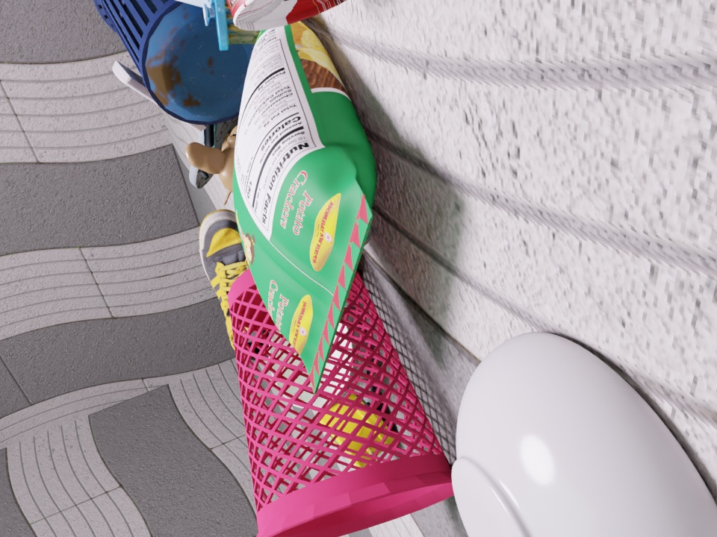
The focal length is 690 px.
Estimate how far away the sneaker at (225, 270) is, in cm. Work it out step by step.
Opposite edges: (205, 217), (235, 349)
Real size across the view ≈ 20.2 cm
Size in pixels = sqrt((235 - 205)^2 + (349 - 217)^2) = 135 px
Depth = focal length * real size / size in pixels = 690 * 20.2 / 135 = 103.2 cm
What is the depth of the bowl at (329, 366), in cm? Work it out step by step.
Opposite edges: (286, 391), (353, 347)
Real size across the view ≈ 8.7 cm
Size in pixels = sqrt((353 - 286)^2 + (391 - 347)^2) = 80 px
Depth = focal length * real size / size in pixels = 690 * 8.7 / 80 = 75.0 cm
